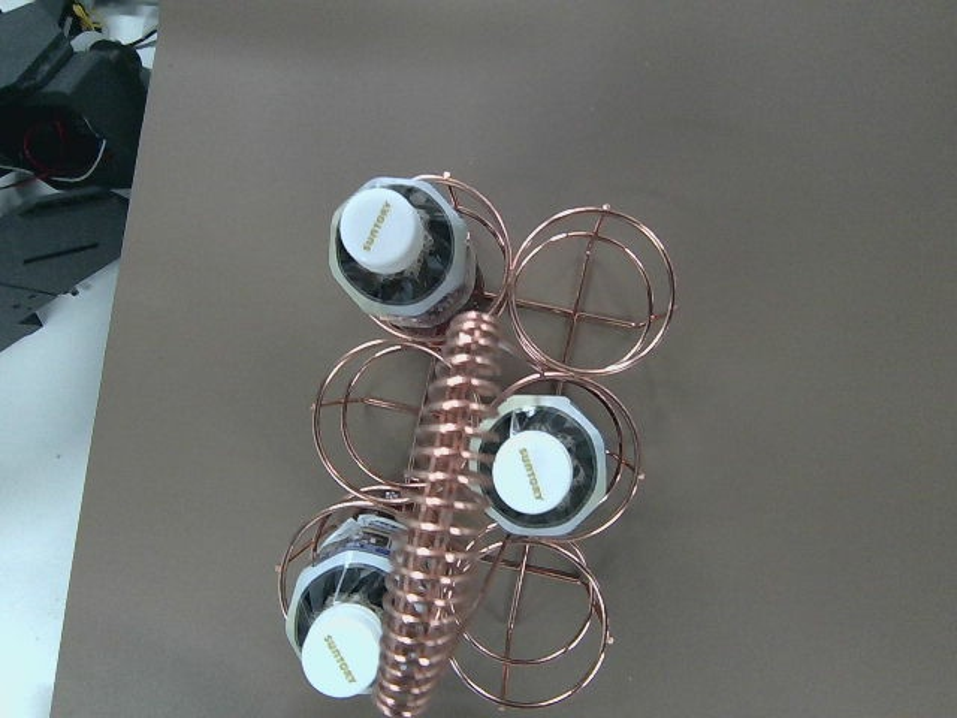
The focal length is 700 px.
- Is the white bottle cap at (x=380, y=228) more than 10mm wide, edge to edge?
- Yes.
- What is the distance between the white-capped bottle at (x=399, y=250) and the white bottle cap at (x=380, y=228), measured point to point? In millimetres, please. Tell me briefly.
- Close to 11mm.
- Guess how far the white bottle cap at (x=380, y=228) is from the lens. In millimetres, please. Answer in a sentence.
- It's roughly 263mm from the lens.
